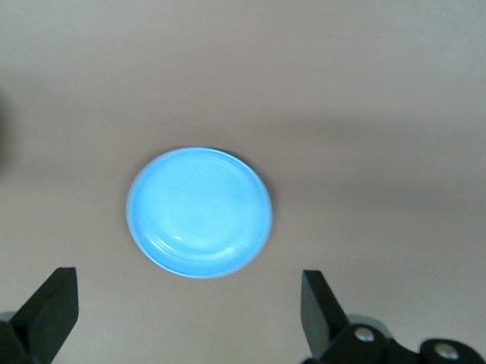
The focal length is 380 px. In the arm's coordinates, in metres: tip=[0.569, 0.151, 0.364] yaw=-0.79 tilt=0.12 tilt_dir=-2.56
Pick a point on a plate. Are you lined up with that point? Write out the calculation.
Plate: pixel (199, 211)
Spot straight below the gripper: (213, 120)
Gap right in the picture ~ -0.021 m
Gap up in the picture ~ -0.131 m
Picture right, in the arm's axes = (cos(yaw), sin(yaw)) = (cos(-0.79), sin(-0.79)) = (0.704, -0.710)
Picture up, in the arm's axes = (-sin(yaw), cos(yaw)) = (0.710, 0.704)
Move = gap right * picture right + gap up * picture up = -0.021 * (0.704, -0.710) + (-0.131) * (0.710, 0.704) = (-0.108, -0.077) m
New position = tip + move = (0.569, 0.151) + (-0.108, -0.077) = (0.461, 0.074) m
Distance to move = sqrt((-0.108)**2 + (-0.077)**2) = 0.133 m
Lined up (within 0.02 m)? 0.133 >= 0.02, so no
